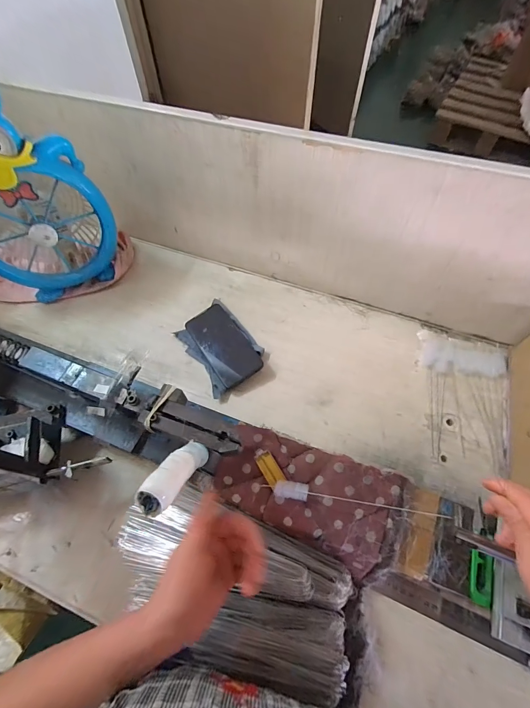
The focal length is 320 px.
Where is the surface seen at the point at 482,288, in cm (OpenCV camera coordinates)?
(34.3, -10.1, 50.7)

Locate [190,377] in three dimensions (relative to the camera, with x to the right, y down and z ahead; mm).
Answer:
(-131, 42, 562)

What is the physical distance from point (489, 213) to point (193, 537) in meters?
0.52

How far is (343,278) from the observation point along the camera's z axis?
60.7 centimetres

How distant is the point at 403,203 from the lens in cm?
44.8

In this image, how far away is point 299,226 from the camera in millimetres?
547

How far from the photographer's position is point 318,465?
0.42 m

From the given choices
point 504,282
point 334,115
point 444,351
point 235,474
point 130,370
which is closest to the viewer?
point 130,370

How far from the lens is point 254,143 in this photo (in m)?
0.46

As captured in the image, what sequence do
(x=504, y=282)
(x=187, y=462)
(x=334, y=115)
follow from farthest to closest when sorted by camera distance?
(x=334, y=115) → (x=504, y=282) → (x=187, y=462)

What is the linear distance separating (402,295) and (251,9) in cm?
188.0

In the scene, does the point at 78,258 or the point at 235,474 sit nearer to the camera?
the point at 235,474

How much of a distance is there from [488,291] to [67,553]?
0.73 m

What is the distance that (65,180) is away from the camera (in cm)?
52.0

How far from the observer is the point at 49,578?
0.42 m

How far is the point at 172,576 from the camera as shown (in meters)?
0.27

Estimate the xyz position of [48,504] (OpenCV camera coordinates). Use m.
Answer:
(-0.306, 0.213, 0.444)

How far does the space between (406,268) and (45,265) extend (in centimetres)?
69.2

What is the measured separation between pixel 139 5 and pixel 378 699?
1867 mm

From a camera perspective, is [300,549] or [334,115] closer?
[300,549]

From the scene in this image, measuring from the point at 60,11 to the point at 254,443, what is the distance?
1052mm

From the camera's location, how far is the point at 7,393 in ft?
1.73

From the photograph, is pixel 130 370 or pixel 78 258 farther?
pixel 78 258
